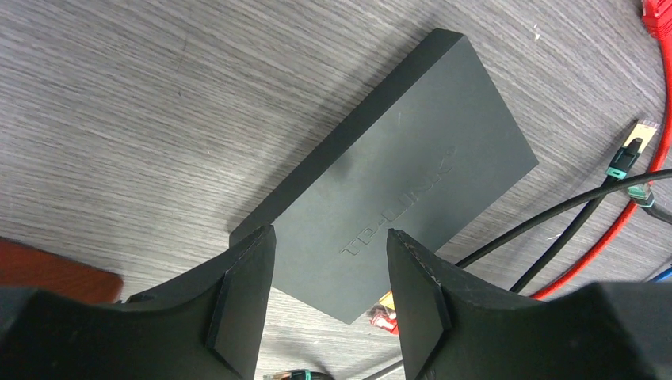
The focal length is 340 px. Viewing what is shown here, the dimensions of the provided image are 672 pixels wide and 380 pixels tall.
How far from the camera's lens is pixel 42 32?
13.0 cm

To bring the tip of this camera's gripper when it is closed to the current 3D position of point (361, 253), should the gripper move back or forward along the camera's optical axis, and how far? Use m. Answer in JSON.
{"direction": "forward", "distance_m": 0.051}

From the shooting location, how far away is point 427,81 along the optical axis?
0.155 meters

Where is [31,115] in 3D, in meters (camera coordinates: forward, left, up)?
(0.143, 0.129, 0.032)

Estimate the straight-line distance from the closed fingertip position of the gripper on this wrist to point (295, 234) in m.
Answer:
0.036

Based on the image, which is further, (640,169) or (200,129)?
(640,169)

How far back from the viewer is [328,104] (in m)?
0.175

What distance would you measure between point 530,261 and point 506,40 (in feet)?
0.651

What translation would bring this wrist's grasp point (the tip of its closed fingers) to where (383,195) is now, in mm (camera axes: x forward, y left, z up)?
(33, -28, 16)

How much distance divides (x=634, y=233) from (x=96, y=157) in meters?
0.427

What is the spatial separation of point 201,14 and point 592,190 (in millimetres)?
271

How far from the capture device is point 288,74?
0.162 meters

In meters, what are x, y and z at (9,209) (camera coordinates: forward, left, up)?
(0.160, 0.154, -0.009)

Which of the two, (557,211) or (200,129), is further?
(557,211)

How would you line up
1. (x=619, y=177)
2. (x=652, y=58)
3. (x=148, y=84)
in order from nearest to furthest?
1. (x=148, y=84)
2. (x=652, y=58)
3. (x=619, y=177)

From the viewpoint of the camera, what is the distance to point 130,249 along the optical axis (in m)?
0.187

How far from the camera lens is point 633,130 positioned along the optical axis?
236 mm

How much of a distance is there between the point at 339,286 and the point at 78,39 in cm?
17.5

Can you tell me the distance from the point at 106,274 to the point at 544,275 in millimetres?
345

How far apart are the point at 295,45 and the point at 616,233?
0.320 m

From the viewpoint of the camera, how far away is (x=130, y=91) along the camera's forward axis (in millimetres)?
148

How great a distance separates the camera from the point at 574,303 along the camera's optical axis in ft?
0.123

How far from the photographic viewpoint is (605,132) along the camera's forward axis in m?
0.239

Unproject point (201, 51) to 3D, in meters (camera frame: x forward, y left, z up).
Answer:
(0.147, 0.058, 0.060)

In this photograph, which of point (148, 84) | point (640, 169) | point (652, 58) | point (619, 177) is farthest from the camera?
point (640, 169)

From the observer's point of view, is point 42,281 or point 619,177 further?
point 619,177

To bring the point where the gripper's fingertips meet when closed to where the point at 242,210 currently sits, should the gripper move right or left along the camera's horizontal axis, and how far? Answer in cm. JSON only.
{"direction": "left", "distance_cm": 5.0}
